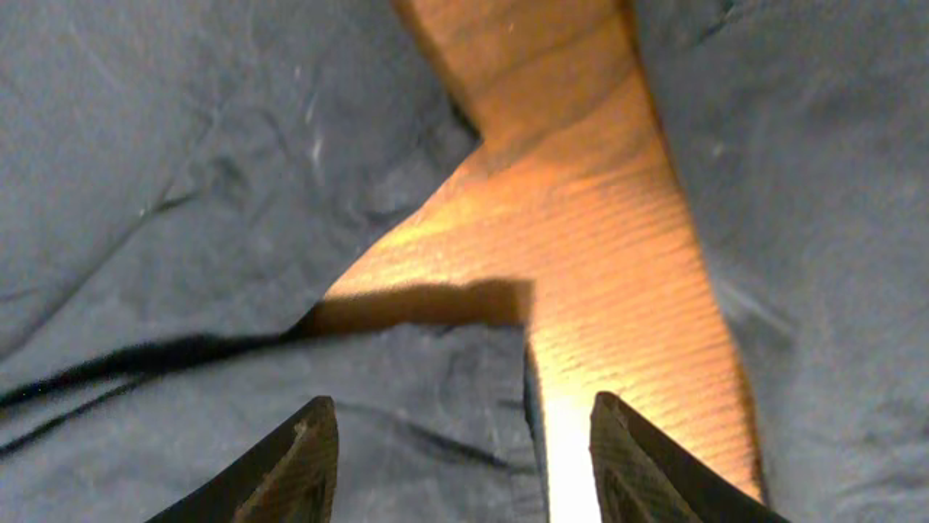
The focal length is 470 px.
Still short of the cloth at (x=788, y=79) after the jaws advance 20 centimeters straight ahead?
A: Yes
B: No
Answer: B
Move the end effector until it points at the cloth at (x=788, y=79) — how far in each direction, sideways and vertical?
A: 11.0 centimeters left and 6.1 centimeters up
B: 11.0 centimeters left and 6.1 centimeters down
C: 11.0 centimeters right and 6.1 centimeters up
D: 11.0 centimeters right and 6.1 centimeters down
Answer: C
